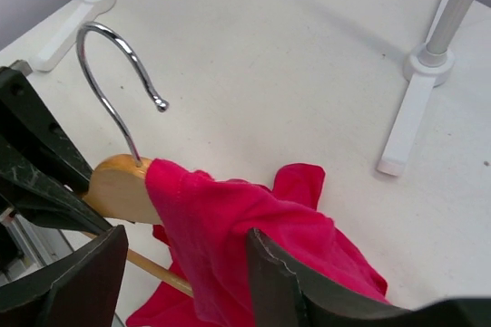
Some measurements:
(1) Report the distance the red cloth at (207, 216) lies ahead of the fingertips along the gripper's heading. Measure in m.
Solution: 0.006 m
